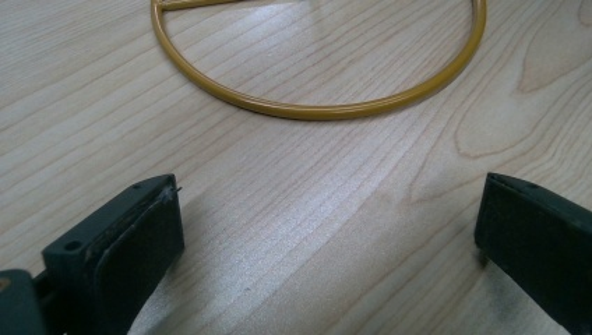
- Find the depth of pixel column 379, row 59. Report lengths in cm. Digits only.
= 13.2
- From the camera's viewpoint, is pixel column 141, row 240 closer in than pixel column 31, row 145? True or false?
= true
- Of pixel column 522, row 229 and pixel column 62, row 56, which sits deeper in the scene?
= pixel column 62, row 56
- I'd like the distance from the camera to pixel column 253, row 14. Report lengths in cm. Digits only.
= 14.5
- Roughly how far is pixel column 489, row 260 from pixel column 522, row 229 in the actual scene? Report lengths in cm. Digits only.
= 3.4
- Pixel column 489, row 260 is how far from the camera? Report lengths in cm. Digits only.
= 9.5
